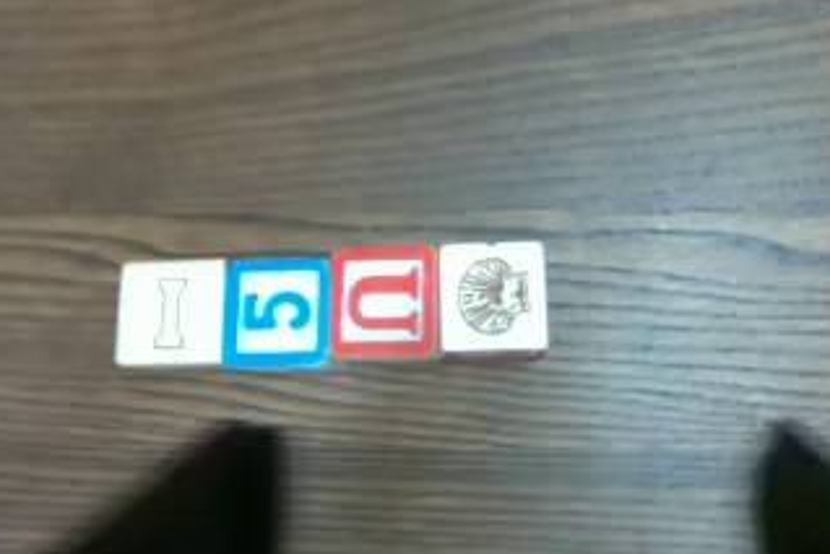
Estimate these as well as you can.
The blue-marked cube seen at (274, 284) less wide than 4 cm?
Answer: yes
i need the depth for the red-marked cube seen at (386, 326)
Answer: approximately 23.3 cm
What's the white cube seen at (495, 323)'s width?
Answer: approximately 2.9 cm
Quick check: width of the red-marked cube seen at (386, 326)?
Answer: approximately 2.8 cm
